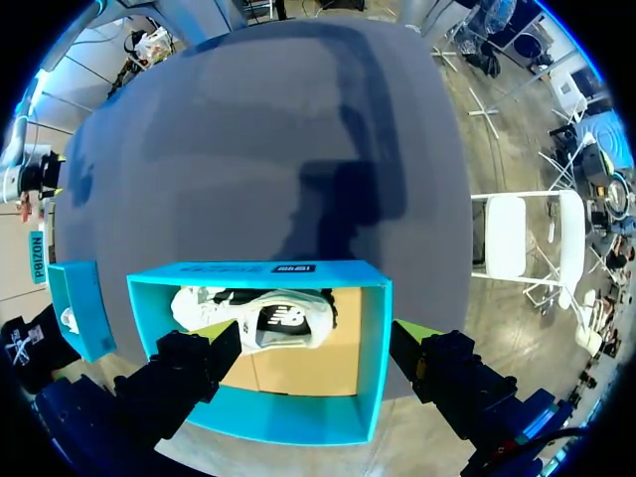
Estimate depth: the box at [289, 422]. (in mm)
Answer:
283 mm
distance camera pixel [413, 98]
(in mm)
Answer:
326 mm
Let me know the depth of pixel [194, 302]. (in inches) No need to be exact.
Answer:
11 in
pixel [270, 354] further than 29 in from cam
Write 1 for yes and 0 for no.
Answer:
0
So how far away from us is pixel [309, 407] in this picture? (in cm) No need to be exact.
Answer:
33 cm
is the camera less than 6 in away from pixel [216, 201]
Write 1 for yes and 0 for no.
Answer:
0
